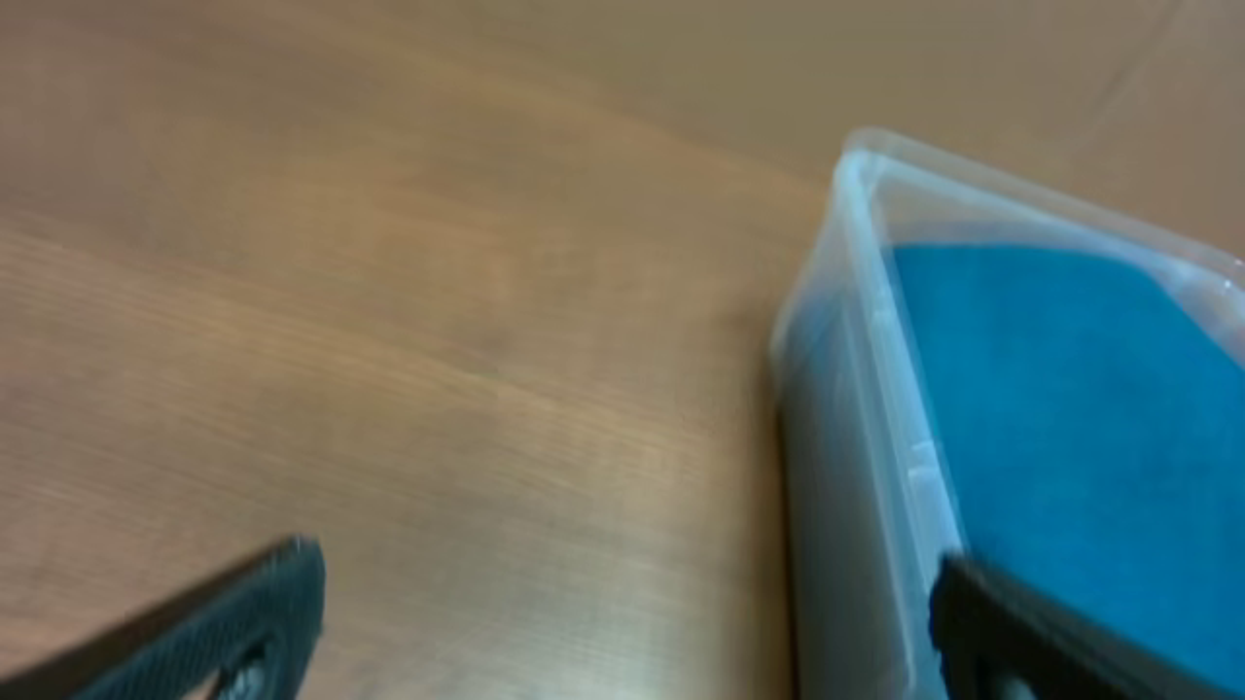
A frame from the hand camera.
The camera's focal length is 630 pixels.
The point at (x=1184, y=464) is 128 millimeters above the work surface.
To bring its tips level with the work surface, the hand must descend 184 millimeters.
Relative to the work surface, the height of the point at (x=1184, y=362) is 137 millimeters.
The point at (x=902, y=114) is 76 millimeters above the work surface.
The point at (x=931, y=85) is 108 millimeters above the work surface.
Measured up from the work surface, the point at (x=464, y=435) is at 0 millimeters.
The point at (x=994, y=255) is 128 millimeters above the work surface.
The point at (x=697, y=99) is 25 millimeters above the work surface.
